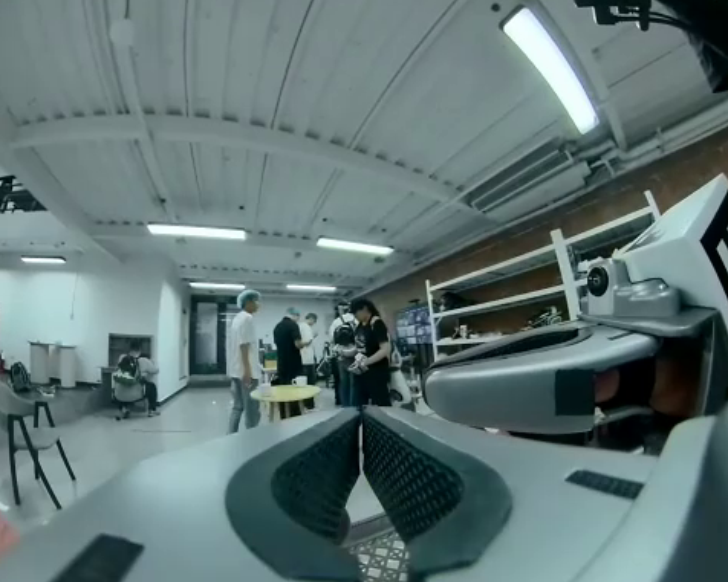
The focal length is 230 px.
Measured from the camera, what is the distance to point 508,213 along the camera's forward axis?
2876 mm

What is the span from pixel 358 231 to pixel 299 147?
2.113 m

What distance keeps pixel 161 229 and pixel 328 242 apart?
2.200 m

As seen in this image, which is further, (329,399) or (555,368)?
(329,399)

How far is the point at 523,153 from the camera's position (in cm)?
191.7

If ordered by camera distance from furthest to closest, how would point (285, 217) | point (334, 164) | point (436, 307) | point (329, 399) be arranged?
point (329, 399) → point (436, 307) → point (285, 217) → point (334, 164)

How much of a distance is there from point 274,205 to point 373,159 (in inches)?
58.65

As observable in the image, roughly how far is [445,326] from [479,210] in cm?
194.6

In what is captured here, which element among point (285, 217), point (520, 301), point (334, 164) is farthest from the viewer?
point (285, 217)

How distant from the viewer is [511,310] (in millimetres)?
2943

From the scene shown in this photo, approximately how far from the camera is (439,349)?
3.662 meters

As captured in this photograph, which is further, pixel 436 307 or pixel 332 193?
pixel 436 307

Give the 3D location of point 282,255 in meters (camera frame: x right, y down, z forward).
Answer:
(-1.698, -0.734, 4.633)

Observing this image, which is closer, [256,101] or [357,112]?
[256,101]

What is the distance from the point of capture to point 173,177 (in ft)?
6.650

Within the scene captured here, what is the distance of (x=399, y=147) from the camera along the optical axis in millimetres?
2133

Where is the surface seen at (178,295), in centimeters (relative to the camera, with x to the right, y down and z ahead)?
(-446.1, 10.7, 469.0)

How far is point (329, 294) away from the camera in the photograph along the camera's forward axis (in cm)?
597.6

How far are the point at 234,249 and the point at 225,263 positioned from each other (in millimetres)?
867

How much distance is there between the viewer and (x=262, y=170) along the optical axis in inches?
88.46

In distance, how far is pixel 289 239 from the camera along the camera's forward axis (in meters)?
3.813

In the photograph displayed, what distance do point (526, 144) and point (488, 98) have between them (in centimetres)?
80.5

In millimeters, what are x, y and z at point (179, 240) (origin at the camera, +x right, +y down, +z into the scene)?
(-2615, -723, 2744)
